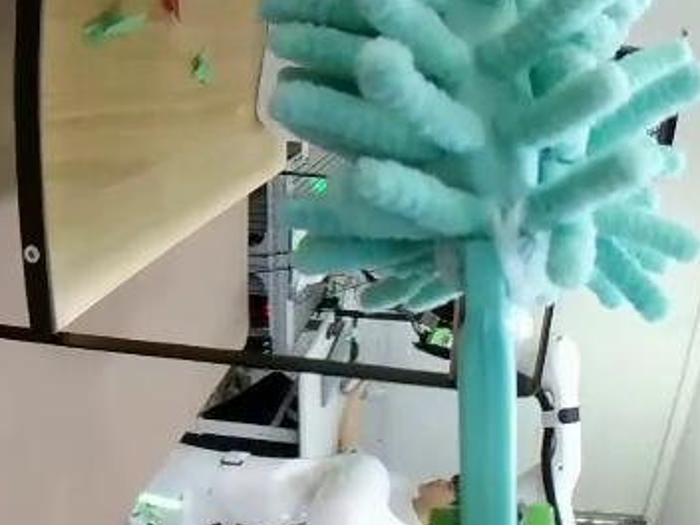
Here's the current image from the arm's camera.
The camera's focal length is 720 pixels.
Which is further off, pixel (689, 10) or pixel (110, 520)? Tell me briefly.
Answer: My answer is pixel (689, 10).
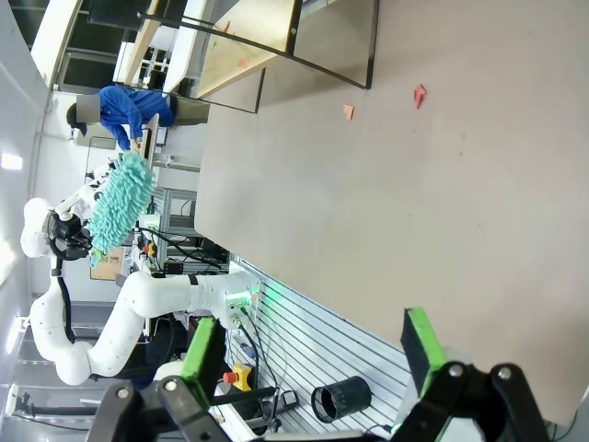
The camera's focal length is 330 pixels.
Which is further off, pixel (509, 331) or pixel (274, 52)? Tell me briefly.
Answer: My answer is pixel (274, 52).
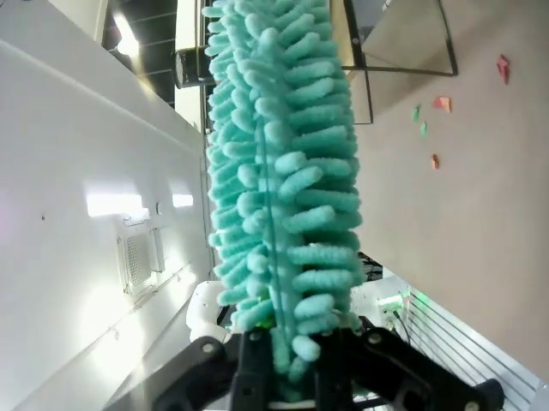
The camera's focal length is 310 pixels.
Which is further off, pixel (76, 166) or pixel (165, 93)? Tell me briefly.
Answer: My answer is pixel (165, 93).
